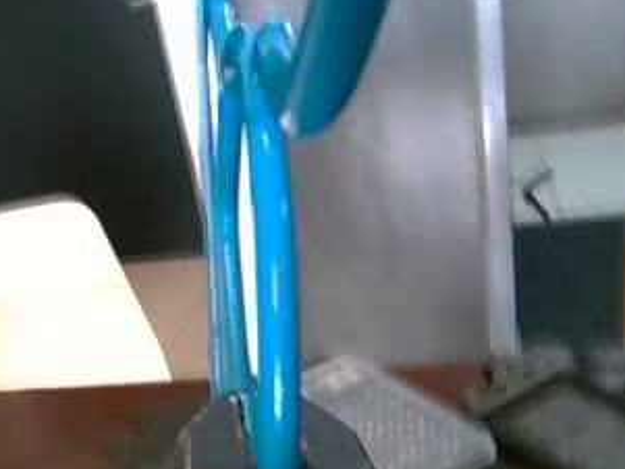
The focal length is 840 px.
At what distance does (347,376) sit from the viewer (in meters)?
0.550

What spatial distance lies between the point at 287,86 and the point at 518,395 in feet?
1.649

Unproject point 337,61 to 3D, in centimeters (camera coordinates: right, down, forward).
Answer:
(0.2, -1.5, 7.6)

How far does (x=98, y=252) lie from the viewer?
1.164 m

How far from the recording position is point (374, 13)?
0.237ft

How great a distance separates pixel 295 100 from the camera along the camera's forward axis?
81 millimetres

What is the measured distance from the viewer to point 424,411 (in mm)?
499

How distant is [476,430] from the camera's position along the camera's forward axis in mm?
473

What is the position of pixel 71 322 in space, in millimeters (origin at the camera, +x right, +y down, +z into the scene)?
(-332, 121, 1139)

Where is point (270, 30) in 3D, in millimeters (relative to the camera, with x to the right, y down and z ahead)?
(-5, -21, 91)

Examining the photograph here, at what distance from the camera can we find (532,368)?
0.576m

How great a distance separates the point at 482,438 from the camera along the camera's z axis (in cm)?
46.3

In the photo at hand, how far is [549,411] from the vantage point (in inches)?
21.17
